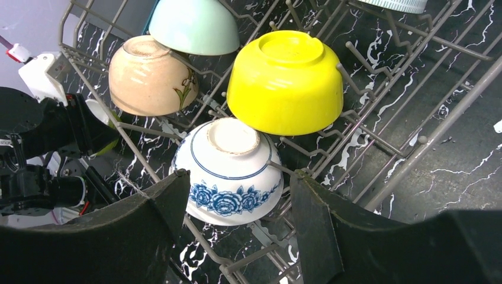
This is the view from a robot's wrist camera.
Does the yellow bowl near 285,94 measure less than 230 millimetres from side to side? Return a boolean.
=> True
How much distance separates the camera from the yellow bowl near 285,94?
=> Somewhere near 20 centimetres.
